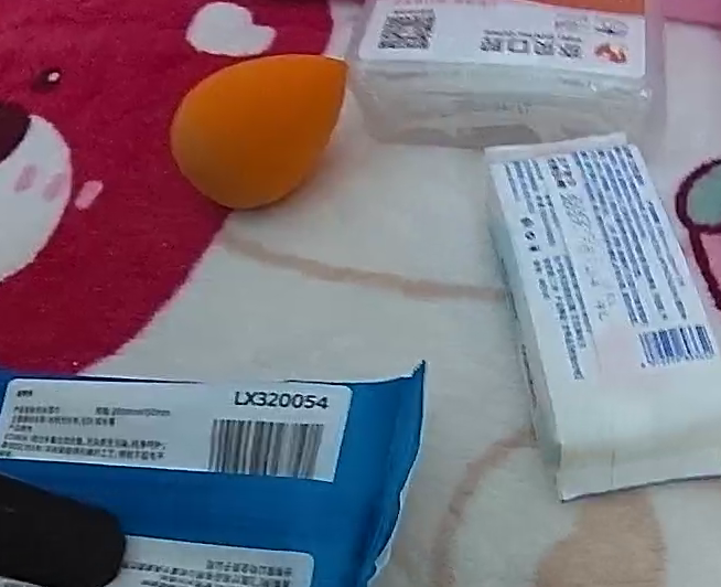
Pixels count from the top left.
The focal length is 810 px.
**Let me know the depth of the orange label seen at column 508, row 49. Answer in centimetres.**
21.5 centimetres or so.

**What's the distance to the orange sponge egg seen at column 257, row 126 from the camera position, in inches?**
Depth: 8.6 inches.

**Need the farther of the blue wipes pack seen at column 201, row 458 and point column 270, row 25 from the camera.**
It would be point column 270, row 25.

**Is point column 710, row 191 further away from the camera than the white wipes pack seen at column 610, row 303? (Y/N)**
Y

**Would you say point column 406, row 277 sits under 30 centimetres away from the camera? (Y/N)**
Y

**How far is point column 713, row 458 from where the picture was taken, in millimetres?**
162 millimetres.

